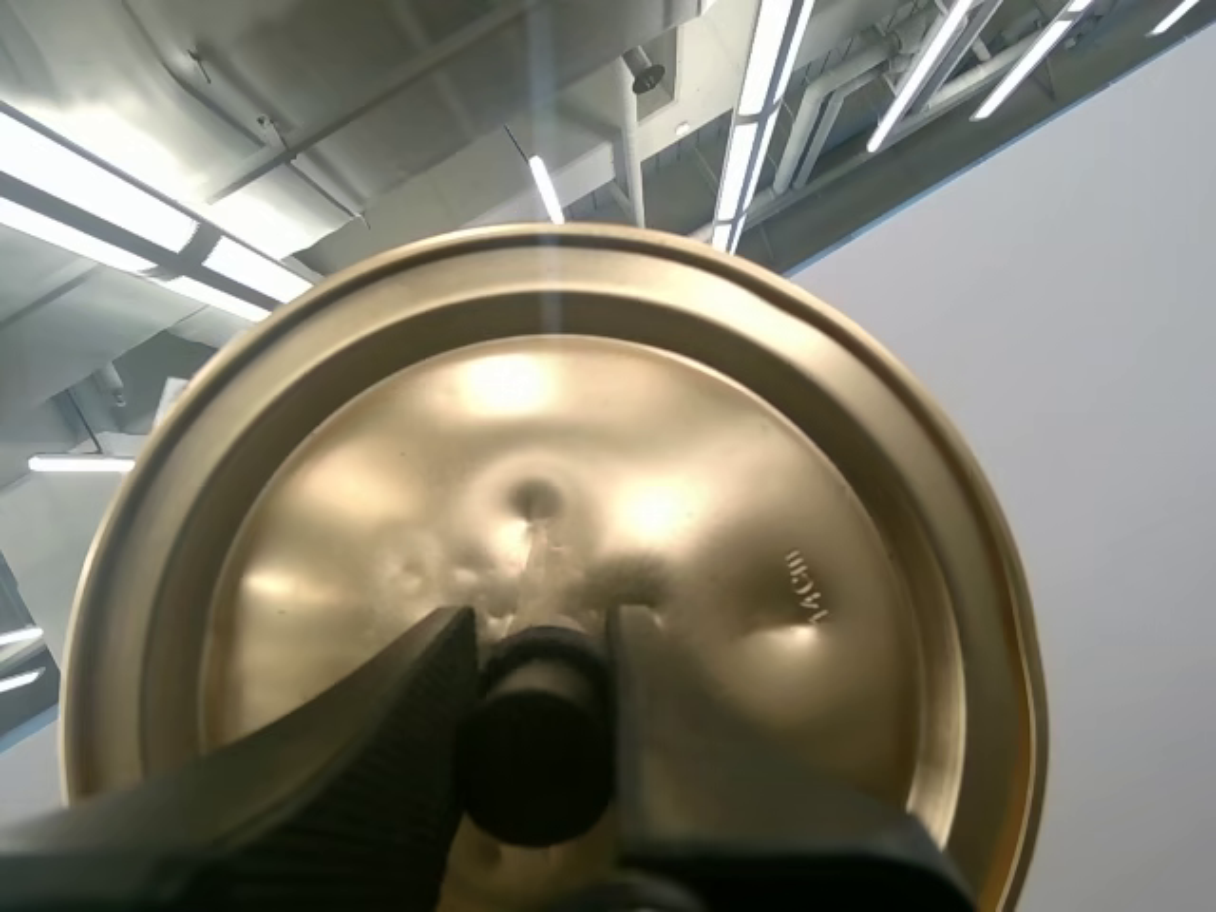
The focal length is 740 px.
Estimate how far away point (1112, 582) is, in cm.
42.7
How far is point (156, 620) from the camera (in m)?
0.13
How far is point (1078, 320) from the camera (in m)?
0.45
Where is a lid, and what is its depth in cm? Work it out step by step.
Position in the image: (529, 426)
Edges: (126, 486), (1024, 594)
Size in pixels = √((1024 − 126)² + (594 − 486)²) = 904 px
True size ≈ 16.2 cm
Distance from the camera = focal length × true size ÷ size in pixels = 740 × 16.2 ÷ 904 = 13.3 cm
